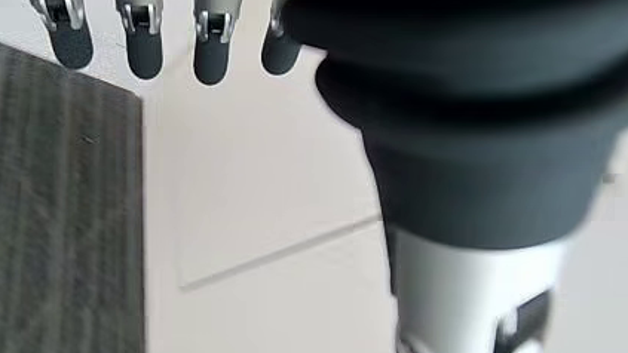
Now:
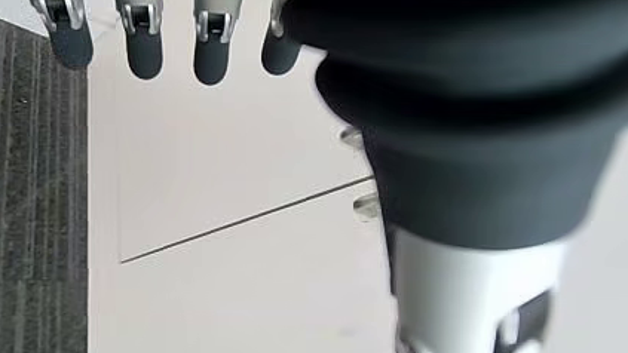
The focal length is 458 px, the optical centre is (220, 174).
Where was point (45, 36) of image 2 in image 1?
[106, 81]
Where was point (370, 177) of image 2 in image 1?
hidden
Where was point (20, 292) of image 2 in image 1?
[86, 319]
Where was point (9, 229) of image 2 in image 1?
[76, 257]
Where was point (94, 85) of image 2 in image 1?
[150, 124]
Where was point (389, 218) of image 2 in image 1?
on the gripper
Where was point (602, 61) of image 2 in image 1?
on the gripper
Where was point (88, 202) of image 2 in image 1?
[146, 233]
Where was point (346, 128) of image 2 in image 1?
hidden
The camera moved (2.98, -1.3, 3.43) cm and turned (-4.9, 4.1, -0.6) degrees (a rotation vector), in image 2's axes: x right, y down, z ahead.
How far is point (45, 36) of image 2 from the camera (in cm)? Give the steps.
Match in image 1: (106, 81)
Lens distortion: small
With the camera's turn undone = (106, 81) rotated by (4.9, -4.1, 0.6) degrees = (69, 36)
Disparity in x = 69 − 45 = 24 px
Pixels from centre = 69 − 220 = -151 px
Depth = (focal length × move right − pixels from centre × move ahead) / disparity = (458 × 2.98 − (-151) × 3.43) / 24 = (1364.84 − (-517.93)) / 24 = 1882.77 / 24 = 78.4 cm
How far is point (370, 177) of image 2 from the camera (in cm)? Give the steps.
Match in image 1: hidden, so can't triangulate
Estimated depth ≈ 38.0 cm
